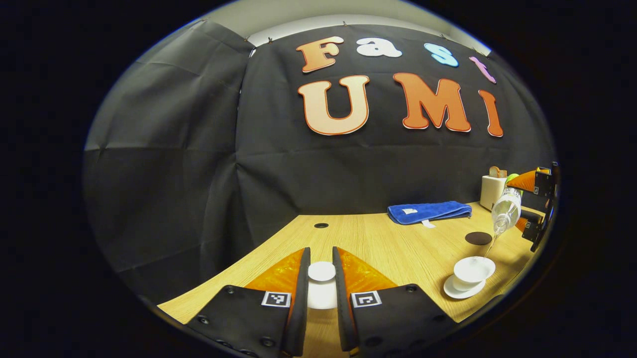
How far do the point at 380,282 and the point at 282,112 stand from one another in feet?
2.615

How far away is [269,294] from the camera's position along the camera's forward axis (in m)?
0.065

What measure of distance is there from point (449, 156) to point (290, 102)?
79.6 centimetres

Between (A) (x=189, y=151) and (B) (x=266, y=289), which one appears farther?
(A) (x=189, y=151)

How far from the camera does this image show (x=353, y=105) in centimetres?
61.0

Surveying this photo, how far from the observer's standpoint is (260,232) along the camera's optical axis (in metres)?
0.752

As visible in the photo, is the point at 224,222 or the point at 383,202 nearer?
the point at 224,222

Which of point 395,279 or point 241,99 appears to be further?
point 241,99

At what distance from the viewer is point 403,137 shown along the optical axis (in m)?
0.576

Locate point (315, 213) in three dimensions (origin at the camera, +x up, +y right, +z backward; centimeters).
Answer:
(-18.0, -1.6, -76.8)

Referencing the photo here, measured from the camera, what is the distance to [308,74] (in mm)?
629

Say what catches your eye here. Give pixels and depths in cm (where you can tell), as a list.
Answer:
- white toaster (492, 190)
- white teacup lid (321, 273): 10.2 cm
- wooden table (378, 243): 40.7 cm
- folded blue towel (428, 211): 52.6 cm
- tilted water bottle (505, 212)
- dark round coaster (478, 238)

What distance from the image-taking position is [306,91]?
2.123 feet

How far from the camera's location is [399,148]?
1.947 ft

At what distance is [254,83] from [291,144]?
18.04 inches

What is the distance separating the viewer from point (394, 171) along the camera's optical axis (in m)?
0.623

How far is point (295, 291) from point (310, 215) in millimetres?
711

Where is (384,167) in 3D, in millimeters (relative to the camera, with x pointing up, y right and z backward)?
(63, 282, -633)
